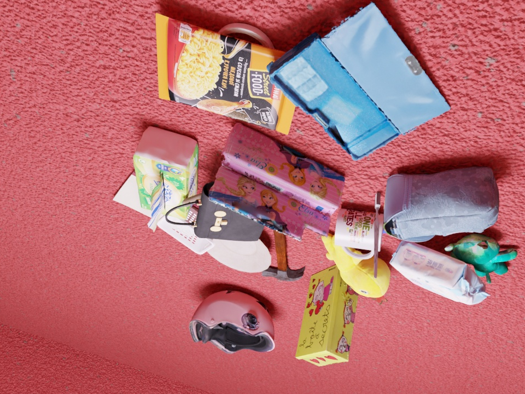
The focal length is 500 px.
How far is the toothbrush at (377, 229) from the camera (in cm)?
90.2
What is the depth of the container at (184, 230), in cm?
114.1
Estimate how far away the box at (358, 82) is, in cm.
72.4
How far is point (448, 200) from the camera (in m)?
0.798
